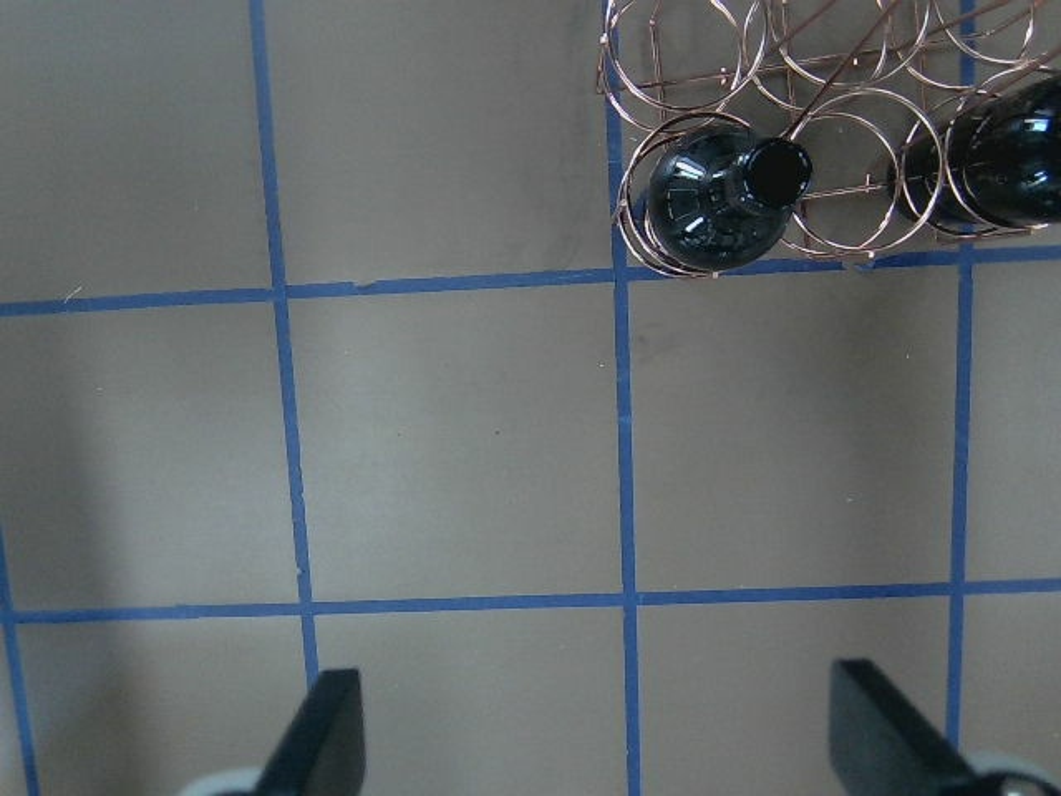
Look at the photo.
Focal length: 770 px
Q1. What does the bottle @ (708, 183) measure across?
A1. roughly 70 mm

